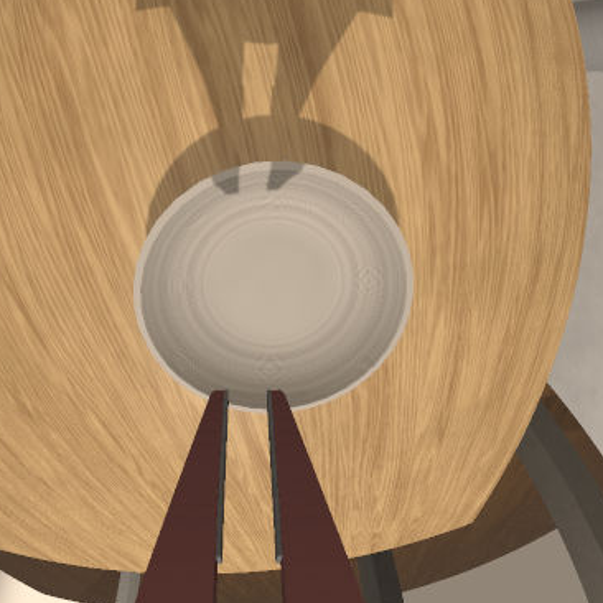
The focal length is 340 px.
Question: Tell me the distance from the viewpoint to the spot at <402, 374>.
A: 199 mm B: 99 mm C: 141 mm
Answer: A

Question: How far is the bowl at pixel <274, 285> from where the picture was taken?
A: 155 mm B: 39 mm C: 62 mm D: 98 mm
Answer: A

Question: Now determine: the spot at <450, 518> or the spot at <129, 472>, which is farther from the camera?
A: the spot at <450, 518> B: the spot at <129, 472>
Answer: A

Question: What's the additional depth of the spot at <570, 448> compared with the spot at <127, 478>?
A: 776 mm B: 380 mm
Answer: A

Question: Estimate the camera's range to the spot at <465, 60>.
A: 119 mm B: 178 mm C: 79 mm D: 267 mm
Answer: A

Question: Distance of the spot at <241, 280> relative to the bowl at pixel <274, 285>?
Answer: 15 mm

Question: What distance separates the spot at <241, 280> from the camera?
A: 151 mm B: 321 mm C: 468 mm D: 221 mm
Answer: A

